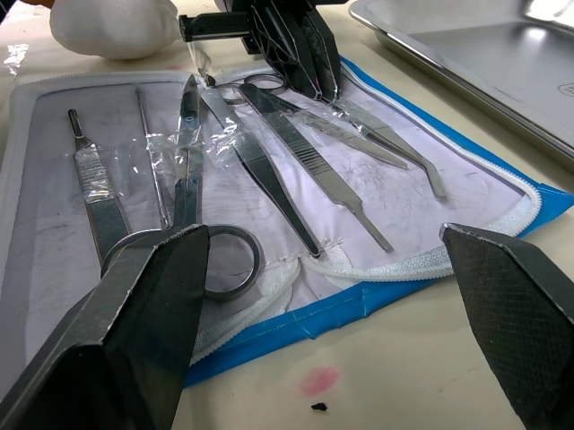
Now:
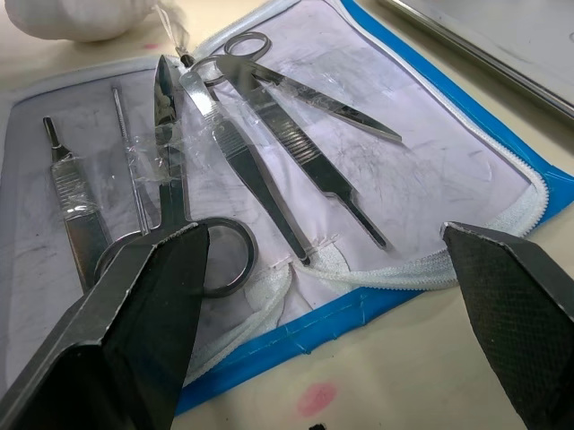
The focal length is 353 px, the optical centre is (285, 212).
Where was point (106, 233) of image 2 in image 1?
[124, 217]
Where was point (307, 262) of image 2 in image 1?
[316, 256]
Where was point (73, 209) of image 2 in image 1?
[94, 193]
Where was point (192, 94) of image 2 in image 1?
[213, 107]
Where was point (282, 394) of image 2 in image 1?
[286, 375]
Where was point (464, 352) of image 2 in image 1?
[460, 345]
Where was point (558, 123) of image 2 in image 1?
[547, 154]
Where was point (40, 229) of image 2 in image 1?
[64, 212]
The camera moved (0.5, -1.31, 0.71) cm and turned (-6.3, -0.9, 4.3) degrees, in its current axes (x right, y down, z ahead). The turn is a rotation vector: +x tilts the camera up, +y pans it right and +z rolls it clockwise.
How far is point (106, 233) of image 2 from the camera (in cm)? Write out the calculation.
In image 1: (124, 217)
Lens distortion: small
With the camera's turn undone = (124, 217) rotated by (6.3, 0.9, -4.3) degrees = (130, 190)
Shift in y = 190 - 233 = -43 px
Pixels from centre = 190 - 212 = -22 px
Depth = (focal length × move down - pixels from centre × move ahead) / shift = (353 × (-1.31) - (-22) × 0.71) / (-43) = (-462.43 - (-15.62)) / (-43) = -446.81 / (-43) = 10.4 cm
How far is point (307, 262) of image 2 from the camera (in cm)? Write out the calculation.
In image 1: (316, 256)
Lens distortion: small
With the camera's turn undone = (316, 256) rotated by (6.3, 0.9, -4.3) degrees = (323, 214)
Shift in y = 214 - 262 = -48 px
Pixels from centre = 214 - 212 = 2 px
Depth = (focal length × move down - pixels from centre × move ahead) / shift = (353 × (-1.31) - 2 × 0.71) / (-48) = (-462.43 - 1.42) / (-48) = -463.85 / (-48) = 9.7 cm
